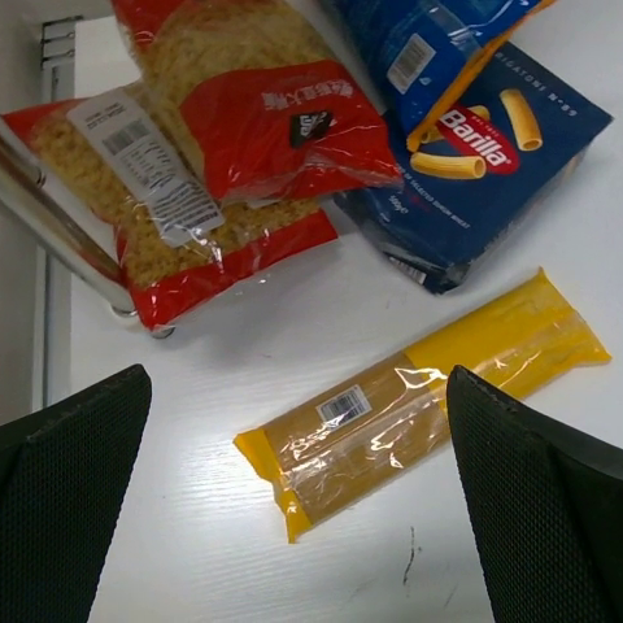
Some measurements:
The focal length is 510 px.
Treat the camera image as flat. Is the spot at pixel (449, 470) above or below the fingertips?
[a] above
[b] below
b
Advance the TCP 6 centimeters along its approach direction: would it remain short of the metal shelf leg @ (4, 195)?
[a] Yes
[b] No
a
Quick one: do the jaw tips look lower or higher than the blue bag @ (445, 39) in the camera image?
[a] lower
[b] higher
a
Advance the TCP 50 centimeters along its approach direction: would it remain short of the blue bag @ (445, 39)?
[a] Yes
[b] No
b
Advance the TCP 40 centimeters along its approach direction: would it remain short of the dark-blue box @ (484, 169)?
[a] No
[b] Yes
a
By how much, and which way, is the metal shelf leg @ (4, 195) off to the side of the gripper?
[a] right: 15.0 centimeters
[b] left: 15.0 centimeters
b
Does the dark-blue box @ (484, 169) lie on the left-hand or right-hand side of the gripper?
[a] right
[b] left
a
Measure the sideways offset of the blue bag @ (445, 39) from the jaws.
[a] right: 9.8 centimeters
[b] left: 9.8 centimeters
a
